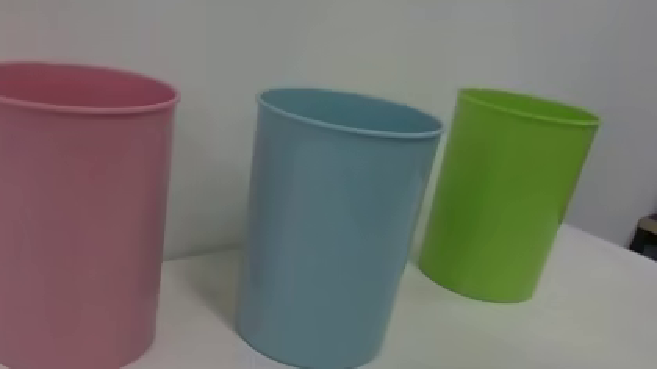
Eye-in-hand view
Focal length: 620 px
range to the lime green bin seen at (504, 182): 68 cm
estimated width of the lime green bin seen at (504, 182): 15 cm
